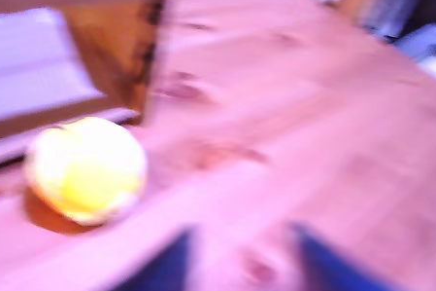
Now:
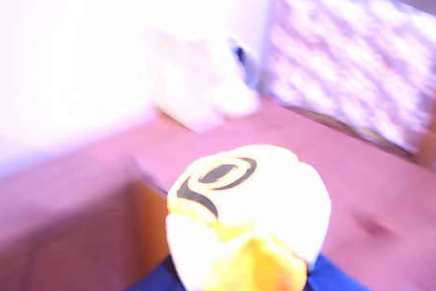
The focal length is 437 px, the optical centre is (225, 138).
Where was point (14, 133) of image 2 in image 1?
out of view
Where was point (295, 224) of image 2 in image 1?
moved
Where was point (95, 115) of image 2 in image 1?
out of view
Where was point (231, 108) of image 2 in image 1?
out of view
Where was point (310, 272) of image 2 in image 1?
on the gripper
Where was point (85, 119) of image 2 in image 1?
out of view
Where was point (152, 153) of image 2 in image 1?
out of view
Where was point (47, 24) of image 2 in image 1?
out of view
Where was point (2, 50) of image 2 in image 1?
out of view
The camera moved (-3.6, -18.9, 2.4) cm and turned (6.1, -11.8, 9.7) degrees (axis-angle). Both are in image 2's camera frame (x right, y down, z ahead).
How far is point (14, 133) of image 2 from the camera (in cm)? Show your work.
Match in image 1: out of view, so can't triangulate
Depth ≈ 54.7 cm
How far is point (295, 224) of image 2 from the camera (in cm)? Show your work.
Match in image 1: it moved, so can't triangulate
Depth ≈ 9.2 cm
